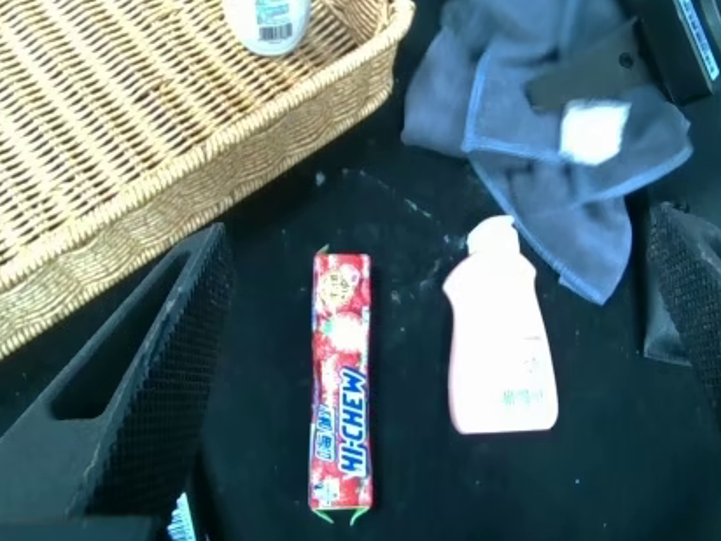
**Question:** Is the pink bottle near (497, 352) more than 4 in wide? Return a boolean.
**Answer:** False

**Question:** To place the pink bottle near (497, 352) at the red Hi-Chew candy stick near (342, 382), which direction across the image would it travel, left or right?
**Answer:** Left.

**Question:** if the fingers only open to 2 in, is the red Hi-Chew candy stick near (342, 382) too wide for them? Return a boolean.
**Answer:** False

